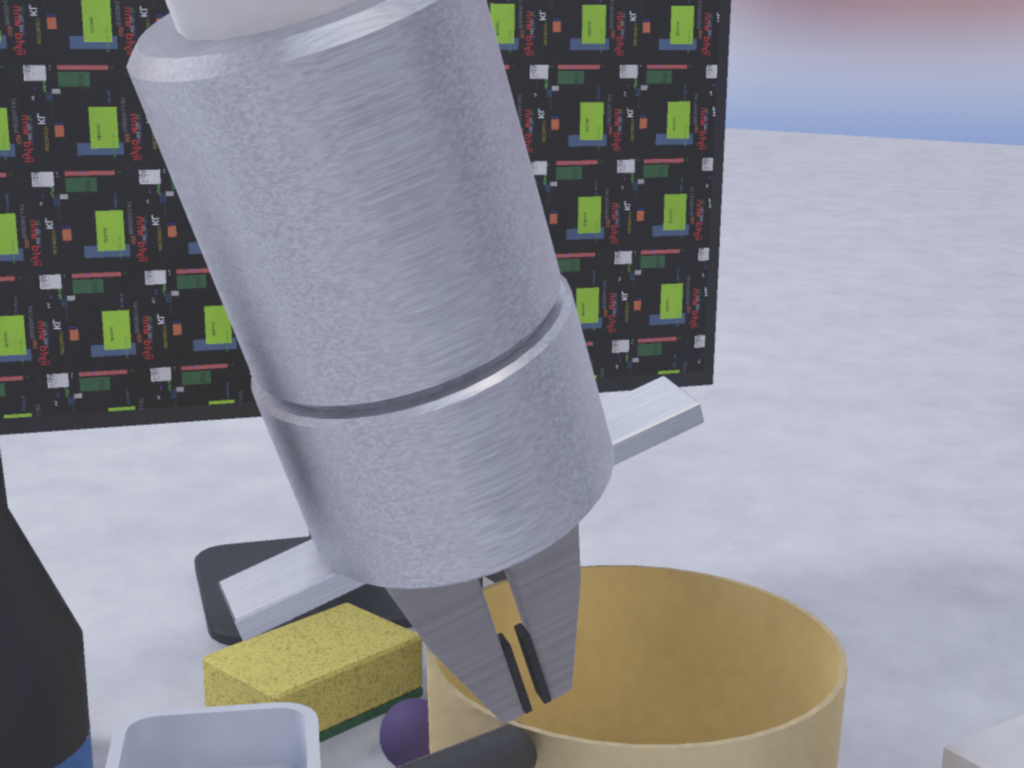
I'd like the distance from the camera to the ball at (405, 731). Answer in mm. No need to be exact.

759mm

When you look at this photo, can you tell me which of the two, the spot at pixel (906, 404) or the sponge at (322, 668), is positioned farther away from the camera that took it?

The spot at pixel (906, 404)

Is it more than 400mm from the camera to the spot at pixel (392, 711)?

Yes

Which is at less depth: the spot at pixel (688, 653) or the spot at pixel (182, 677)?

The spot at pixel (688, 653)

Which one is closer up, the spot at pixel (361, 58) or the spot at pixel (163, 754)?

The spot at pixel (361, 58)

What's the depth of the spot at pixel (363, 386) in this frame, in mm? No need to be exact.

260mm

